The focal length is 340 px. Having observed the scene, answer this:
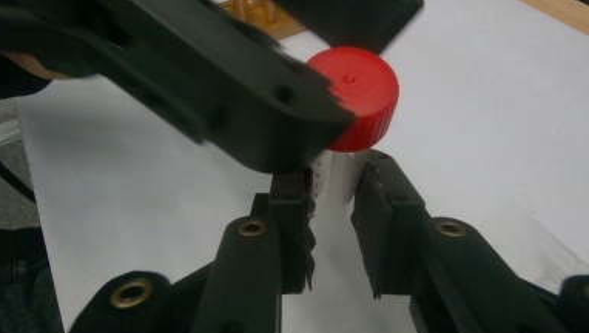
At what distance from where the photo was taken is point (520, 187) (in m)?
0.235

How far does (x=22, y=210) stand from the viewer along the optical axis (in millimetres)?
978

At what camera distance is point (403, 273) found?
7.9 cm

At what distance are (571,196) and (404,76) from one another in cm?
15.5

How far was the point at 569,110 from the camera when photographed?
27.4cm

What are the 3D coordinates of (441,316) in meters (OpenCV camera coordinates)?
(0.029, 0.029, 0.065)

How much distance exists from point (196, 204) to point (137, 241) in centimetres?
4.2

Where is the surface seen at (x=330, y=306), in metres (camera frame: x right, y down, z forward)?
(0.021, 0.080, 0.192)

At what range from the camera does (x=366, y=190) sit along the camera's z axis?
0.282 ft

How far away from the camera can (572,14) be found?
1.256 ft

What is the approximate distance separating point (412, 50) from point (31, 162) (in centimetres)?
33.4

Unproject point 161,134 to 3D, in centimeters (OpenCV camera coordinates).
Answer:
(-10.4, -2.5, 26.3)

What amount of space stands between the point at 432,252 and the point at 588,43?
392 mm

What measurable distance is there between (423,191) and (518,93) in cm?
14.3

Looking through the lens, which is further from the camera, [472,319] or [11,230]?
[11,230]

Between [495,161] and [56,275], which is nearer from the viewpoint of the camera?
[56,275]

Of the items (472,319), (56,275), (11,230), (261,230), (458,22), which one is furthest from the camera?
(458,22)

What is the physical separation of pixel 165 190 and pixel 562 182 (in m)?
0.282

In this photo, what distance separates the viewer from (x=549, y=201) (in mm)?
229

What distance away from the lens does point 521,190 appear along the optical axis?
23.3cm

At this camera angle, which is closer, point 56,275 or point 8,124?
point 56,275

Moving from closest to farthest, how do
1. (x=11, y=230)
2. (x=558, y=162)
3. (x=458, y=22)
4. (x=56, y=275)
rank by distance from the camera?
(x=56, y=275) → (x=558, y=162) → (x=11, y=230) → (x=458, y=22)

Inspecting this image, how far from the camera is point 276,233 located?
69mm
